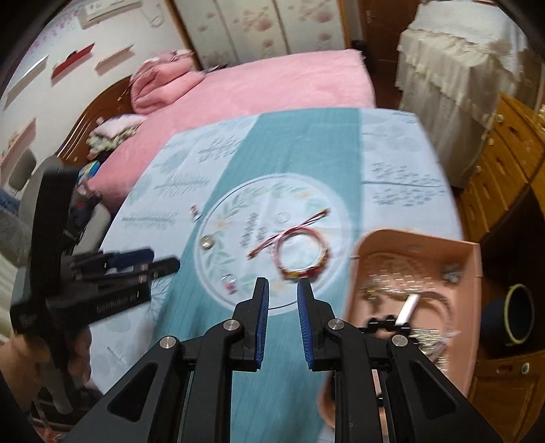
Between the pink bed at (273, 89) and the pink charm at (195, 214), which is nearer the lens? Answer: The pink charm
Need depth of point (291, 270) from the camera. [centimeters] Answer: About 22.6 centimeters
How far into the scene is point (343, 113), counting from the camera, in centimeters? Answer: About 37.5 centimeters
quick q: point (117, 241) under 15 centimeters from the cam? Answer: Nope
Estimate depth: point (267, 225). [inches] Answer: About 10.5 inches
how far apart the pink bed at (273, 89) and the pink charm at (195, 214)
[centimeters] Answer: About 88.9 centimeters
